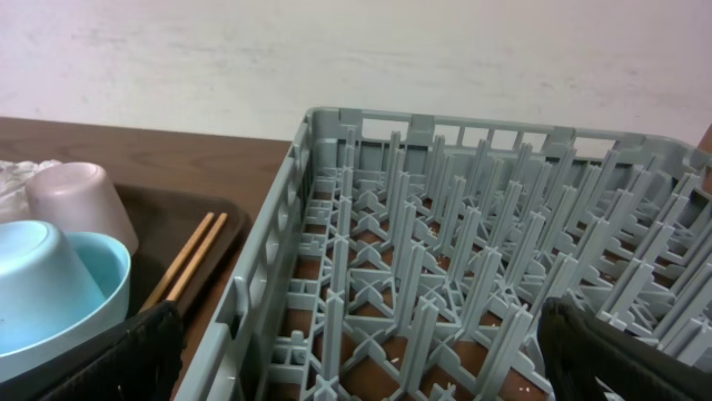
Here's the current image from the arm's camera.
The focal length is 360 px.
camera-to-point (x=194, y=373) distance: 14.9 centimeters
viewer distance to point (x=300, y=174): 36.7 centimeters
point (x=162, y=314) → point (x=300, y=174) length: 28.0 centimeters
